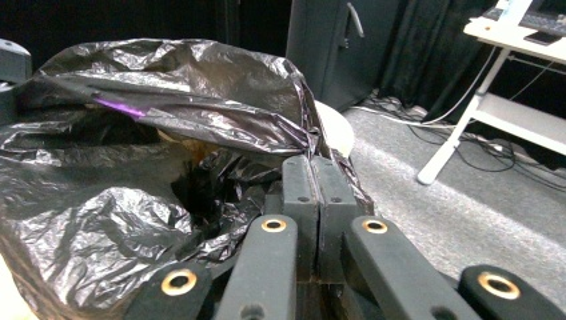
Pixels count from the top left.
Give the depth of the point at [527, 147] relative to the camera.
Estimated at 167 cm.
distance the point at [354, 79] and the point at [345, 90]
It's about 9 cm.
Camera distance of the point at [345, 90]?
The depth is 169 cm.
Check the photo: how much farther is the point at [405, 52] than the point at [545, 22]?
Depth difference is 79 cm.
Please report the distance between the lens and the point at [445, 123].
The point at [445, 123] sits about 178 cm away.
